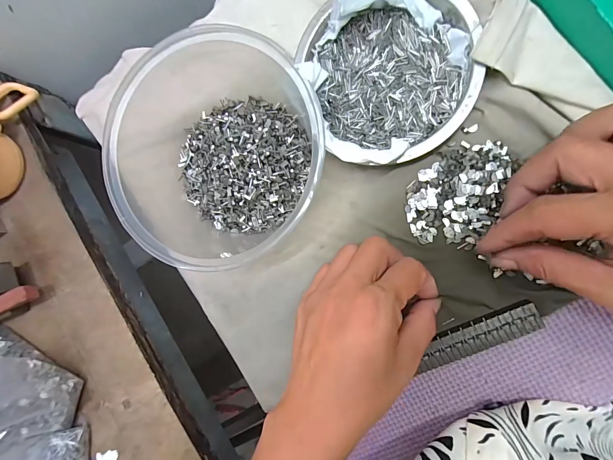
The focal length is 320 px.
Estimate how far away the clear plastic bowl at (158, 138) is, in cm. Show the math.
Opposite edges: (212, 23), (212, 271)
Actual span ≈ 16.6 cm
Span in pixels = 271 − 23 = 248 px
Distance = focal length × actual span / span in pixels = 320 × 16.6 / 248 = 21.4 cm
